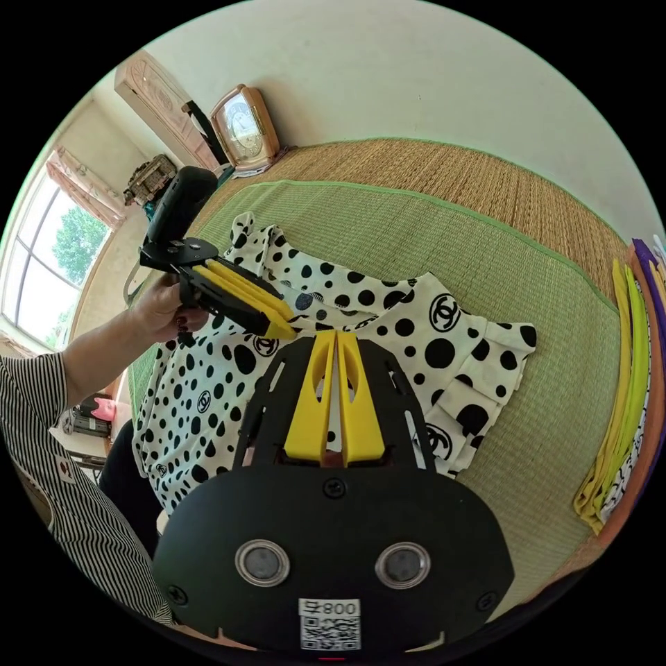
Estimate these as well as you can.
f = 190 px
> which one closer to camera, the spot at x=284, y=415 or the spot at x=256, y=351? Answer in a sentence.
The nearer one is the spot at x=284, y=415.
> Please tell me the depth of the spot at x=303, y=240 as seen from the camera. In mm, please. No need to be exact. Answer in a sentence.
The spot at x=303, y=240 sits about 257 mm away.
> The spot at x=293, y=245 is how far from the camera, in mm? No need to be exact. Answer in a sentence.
The depth is 260 mm.
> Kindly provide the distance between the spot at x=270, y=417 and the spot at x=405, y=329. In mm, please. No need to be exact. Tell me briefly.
Around 132 mm, point to point.
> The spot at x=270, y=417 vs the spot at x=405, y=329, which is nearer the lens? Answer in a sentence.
It's the spot at x=270, y=417.
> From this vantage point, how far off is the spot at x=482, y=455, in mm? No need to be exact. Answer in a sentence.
I'd say 110 mm.
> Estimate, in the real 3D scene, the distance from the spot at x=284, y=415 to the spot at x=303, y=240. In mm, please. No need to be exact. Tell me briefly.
254 mm or so.
